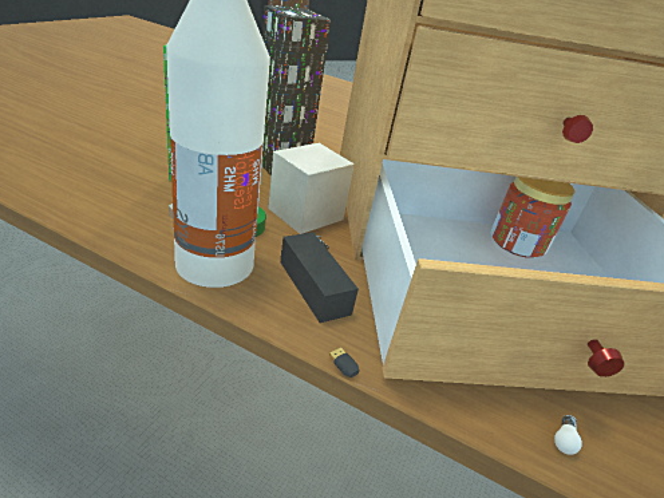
Tell me which of the box near (309, 186) and the bottle near (216, 125) sits nearer to the lens.
bottle
From the camera's point of view, is the jar near (532, 216) or the bulb near (568, 435) farther away?
jar
Now find how far the box near (309, 186) is from the jar near (532, 216). (in mm) Leave out the unit.
289
What's the distance from my viewpoint to point (407, 256)? (in mm) Leave out the unit.
409
